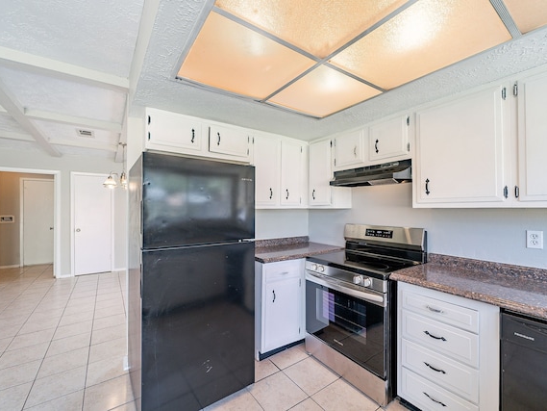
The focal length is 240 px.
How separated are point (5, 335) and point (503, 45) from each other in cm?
486

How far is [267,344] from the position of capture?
2206 mm

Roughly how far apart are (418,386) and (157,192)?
2.12 metres

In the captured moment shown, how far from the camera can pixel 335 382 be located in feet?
6.43

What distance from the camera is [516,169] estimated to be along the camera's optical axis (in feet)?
5.06

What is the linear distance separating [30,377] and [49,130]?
3.08 metres

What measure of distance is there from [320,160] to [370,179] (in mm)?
761

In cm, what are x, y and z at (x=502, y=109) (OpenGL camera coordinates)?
(146, 61, -159)

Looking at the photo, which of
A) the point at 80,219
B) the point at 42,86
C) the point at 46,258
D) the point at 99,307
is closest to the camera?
the point at 42,86

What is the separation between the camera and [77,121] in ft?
9.17

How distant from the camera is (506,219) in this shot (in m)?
1.78

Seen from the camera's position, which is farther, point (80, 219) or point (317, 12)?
point (80, 219)

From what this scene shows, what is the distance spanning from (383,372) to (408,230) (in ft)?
3.91

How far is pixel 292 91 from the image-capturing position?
1.77 m

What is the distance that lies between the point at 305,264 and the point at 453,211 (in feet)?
4.37

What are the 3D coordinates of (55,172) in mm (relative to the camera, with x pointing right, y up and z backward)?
(-4265, 635, -4569)

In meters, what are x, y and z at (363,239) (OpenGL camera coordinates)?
(0.97, -0.36, -2.62)

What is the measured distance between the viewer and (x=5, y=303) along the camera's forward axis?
336cm

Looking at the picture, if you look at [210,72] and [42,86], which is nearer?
[210,72]

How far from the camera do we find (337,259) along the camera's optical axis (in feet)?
7.34

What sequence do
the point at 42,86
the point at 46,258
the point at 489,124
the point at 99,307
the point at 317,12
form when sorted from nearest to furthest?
1. the point at 317,12
2. the point at 489,124
3. the point at 42,86
4. the point at 99,307
5. the point at 46,258

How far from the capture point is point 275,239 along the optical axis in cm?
300

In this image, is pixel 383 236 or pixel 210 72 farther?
pixel 383 236
